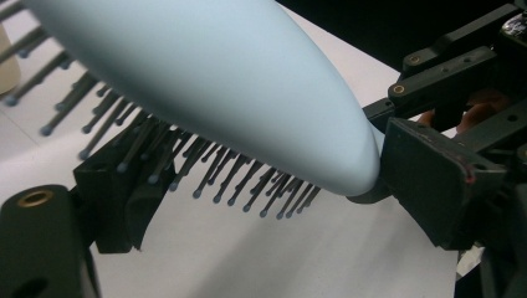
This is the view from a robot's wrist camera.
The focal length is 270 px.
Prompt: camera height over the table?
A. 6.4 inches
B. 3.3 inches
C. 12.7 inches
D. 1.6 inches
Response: A. 6.4 inches

